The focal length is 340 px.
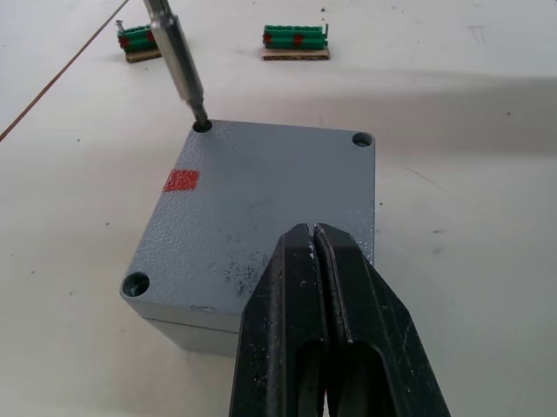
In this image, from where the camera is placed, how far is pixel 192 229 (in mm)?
108

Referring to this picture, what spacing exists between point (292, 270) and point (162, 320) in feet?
0.174

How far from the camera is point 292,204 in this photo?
109 millimetres

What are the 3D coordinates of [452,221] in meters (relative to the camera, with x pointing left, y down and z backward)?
(-0.087, 0.007, -0.169)

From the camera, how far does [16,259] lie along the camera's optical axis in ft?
0.541

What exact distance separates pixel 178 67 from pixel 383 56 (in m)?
0.196

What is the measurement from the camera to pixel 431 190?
0.595 ft

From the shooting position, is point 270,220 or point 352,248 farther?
point 270,220

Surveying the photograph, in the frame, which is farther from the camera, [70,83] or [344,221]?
[70,83]

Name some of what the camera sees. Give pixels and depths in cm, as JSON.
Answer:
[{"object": "lid", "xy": [271, 209], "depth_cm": 10.7}]

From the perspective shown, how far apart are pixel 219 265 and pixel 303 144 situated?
0.176 ft

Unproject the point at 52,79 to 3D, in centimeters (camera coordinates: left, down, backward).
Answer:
(16.7, -9.6, -25.2)

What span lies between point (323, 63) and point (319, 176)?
0.554ft

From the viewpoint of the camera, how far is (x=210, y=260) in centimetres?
10.1

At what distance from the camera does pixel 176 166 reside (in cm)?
12.3

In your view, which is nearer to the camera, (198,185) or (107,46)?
(198,185)

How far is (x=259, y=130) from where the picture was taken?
0.432 ft

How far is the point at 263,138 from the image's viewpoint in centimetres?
12.9
